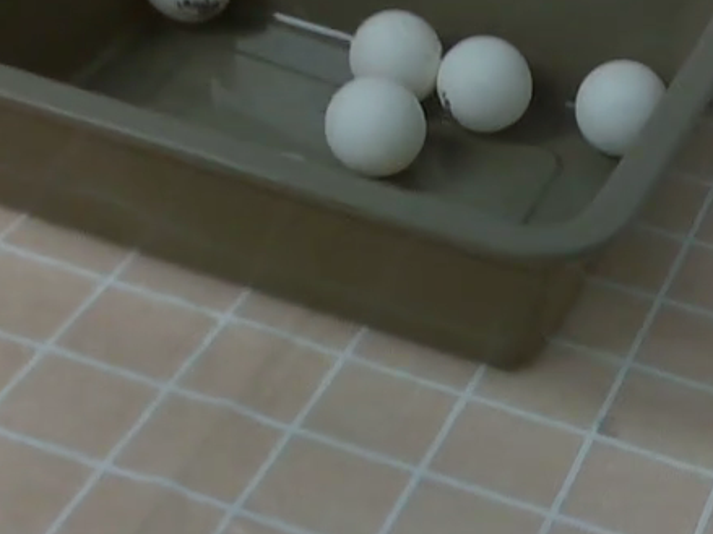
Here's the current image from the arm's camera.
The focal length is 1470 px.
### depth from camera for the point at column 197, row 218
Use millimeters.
Approximately 541 mm

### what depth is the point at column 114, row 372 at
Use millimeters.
Approximately 540 mm

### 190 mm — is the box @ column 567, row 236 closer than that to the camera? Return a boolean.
False

